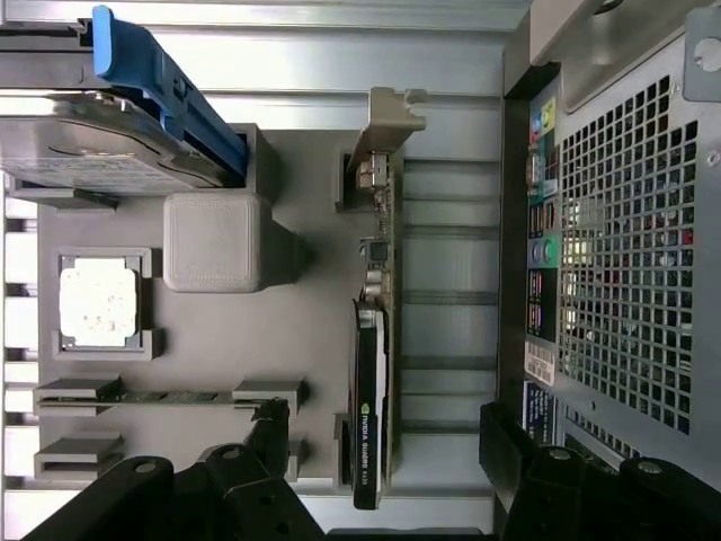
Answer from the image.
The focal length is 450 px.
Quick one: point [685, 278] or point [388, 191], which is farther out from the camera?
Point [388, 191]
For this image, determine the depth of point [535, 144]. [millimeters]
239 millimetres
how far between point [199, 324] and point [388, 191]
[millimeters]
146 millimetres
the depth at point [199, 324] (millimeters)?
264 millimetres
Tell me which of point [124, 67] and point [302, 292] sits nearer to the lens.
Point [124, 67]
